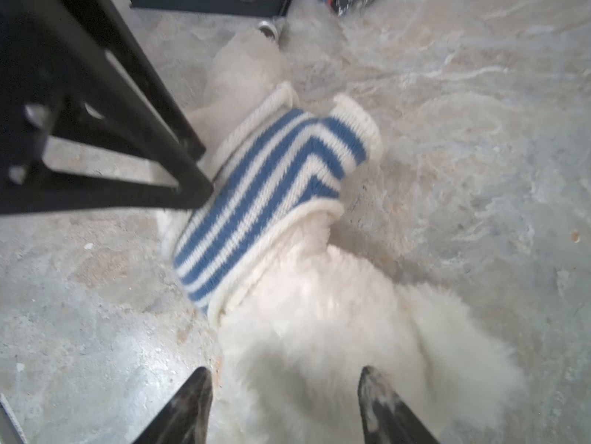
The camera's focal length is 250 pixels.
Q: Say the depth of the point at x=91, y=389. Answer in inches. Number only.
A: 7.5
Q: What's the range from the camera to the point at x=310, y=41? Answer in inches. Number only.
A: 13.2
Q: The point at x=362, y=238 or the blue-and-white striped shirt seen at x=264, y=184, which one's closer?
A: blue-and-white striped shirt seen at x=264, y=184
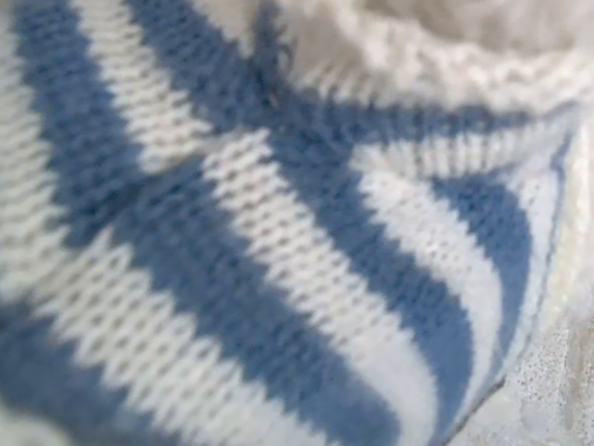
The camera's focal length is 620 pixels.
Q: Say the depth of the point at x=509, y=381. Answer in inches. Number only.
A: 8.9
Q: What's the range from the camera to the point at x=500, y=77? Answer in inches. Number only.
A: 2.1
